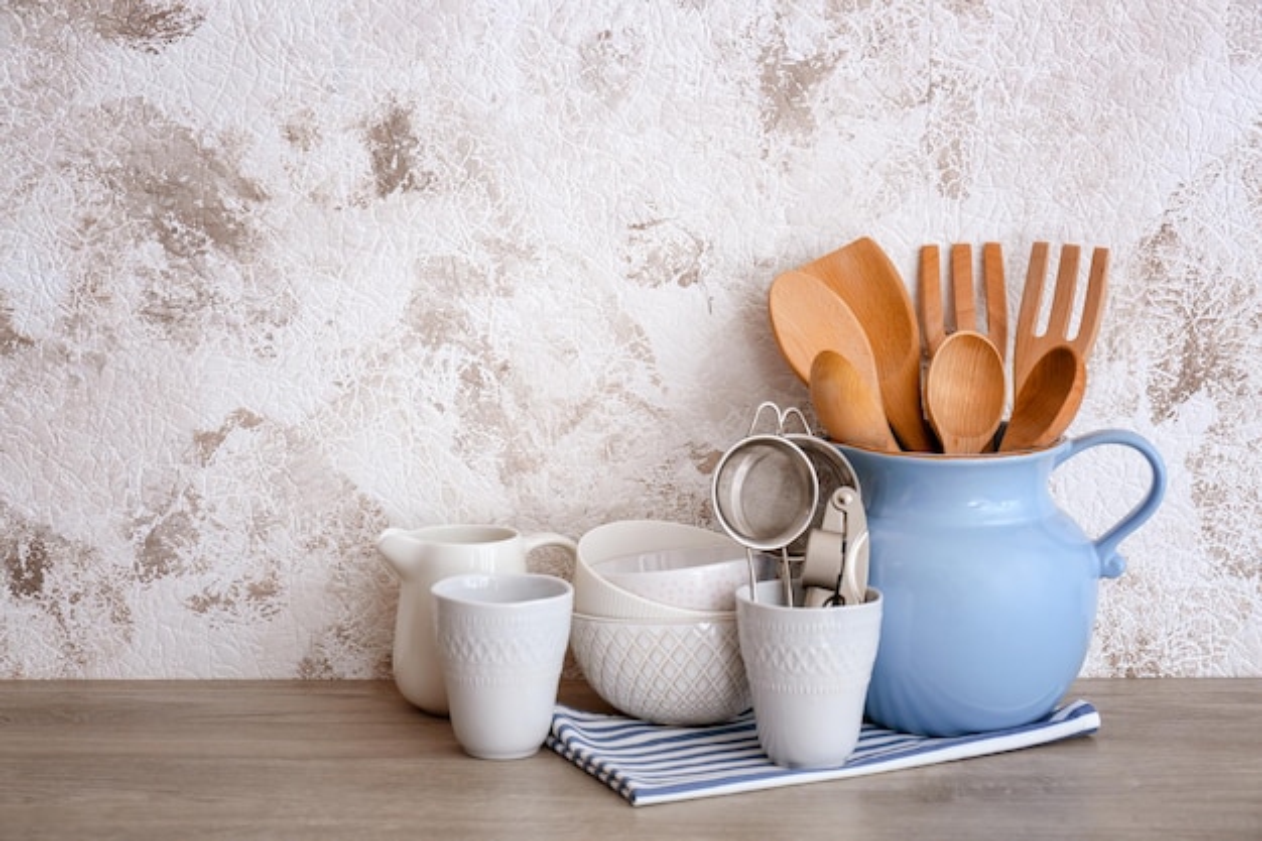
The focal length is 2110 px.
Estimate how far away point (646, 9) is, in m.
1.427
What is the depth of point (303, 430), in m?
1.455
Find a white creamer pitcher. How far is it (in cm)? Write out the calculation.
Location: (434, 567)
Endpoints: (396, 682), (482, 527)
Size in pixels = sqrt((482 - 396)**2 + (682 - 527)**2) = 177 px
Actual size ~ 11.5 cm
Depth = focal length * actual size / size in pixels = 2110 * 11.5 / 177 = 137.1 cm
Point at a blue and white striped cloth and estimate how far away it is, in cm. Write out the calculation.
Location: (744, 761)
Endpoints: (559, 753), (1099, 725)
Size in pixels = sqrt((1099 - 559)**2 + (753 - 725)**2) = 541 px
Actual size ~ 33.1 cm
Depth = focal length * actual size / size in pixels = 2110 * 33.1 / 541 = 129.1 cm
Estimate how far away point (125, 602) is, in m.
1.465
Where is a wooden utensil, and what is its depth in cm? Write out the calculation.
Location: (881, 329)
Endpoints: (851, 243), (926, 450)
Size in pixels = sqrt((926 - 851)**2 + (450 - 243)**2) = 220 px
Actual size ~ 14.8 cm
Depth = focal length * actual size / size in pixels = 2110 * 14.8 / 220 = 141.9 cm
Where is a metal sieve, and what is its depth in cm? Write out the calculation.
Location: (765, 495)
Endpoints: (763, 404), (787, 604)
Size in pixels = sqrt((787 - 763)**2 + (604 - 404)**2) = 201 px
Actual size ~ 12.6 cm
Depth = focal length * actual size / size in pixels = 2110 * 12.6 / 201 = 132.3 cm
